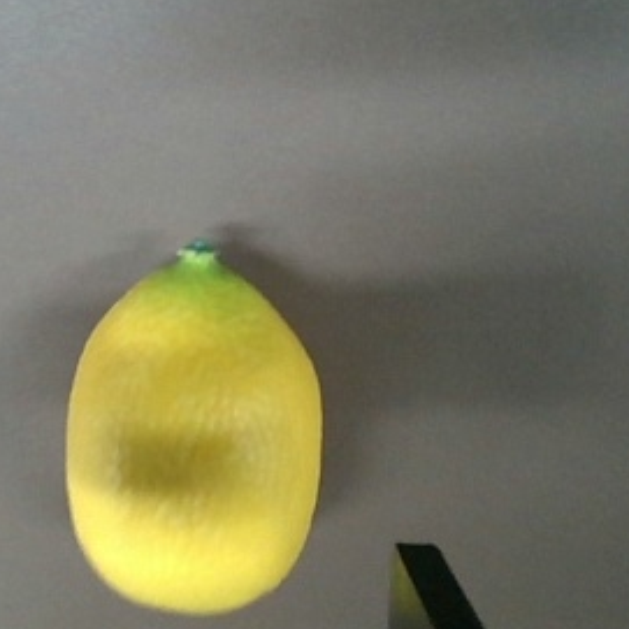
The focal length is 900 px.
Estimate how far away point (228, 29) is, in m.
0.222
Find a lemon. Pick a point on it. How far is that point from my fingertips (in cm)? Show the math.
Where the fingertips would meet: at (127, 586), depth ≈ 16.4 cm
Lemon: at (193, 405), depth ≈ 19.1 cm
Ahead = object depth - fingertip depth = 19.1 - 16.4 = 2.7 cm
Right of the fingertips ≈ 1.2 cm
Down from the fingertips ≈ -2.9 cm
Distance = √(ahead² + right² + down²) = √(2.7² + 1.2² + (-2.9)²) = 4.1 cm
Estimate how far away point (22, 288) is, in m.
0.247
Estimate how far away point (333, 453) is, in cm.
25.2
